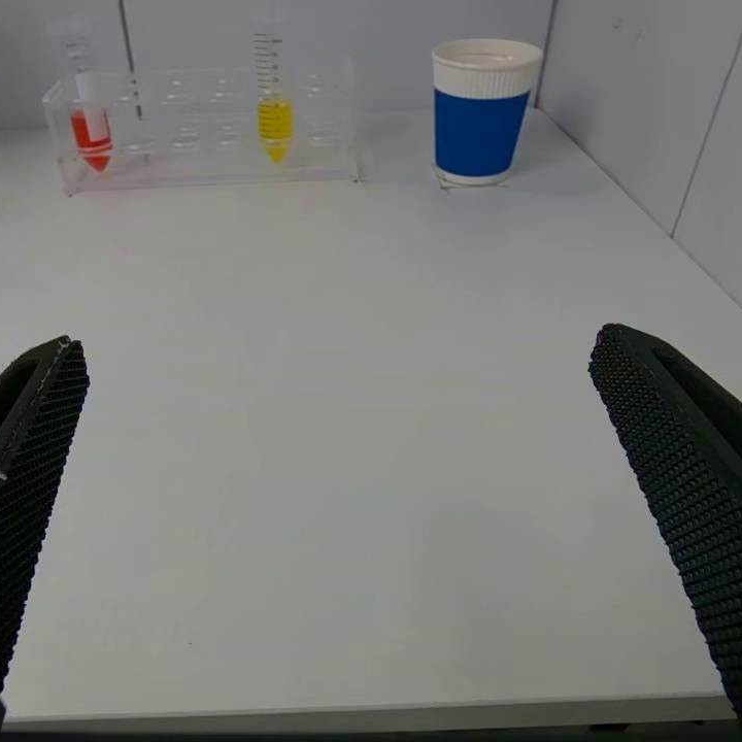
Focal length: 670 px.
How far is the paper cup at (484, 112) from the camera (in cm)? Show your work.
Actual span: about 6.4 cm
Edges: (435, 112), (525, 112)
Span in pixels = 525 - 435 = 90 px
Depth = focal length * actual span / span in pixels = 670 * 6.4 / 90 = 47.6 cm
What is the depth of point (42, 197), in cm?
53.5
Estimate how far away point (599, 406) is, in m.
0.315
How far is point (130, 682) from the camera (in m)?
0.219
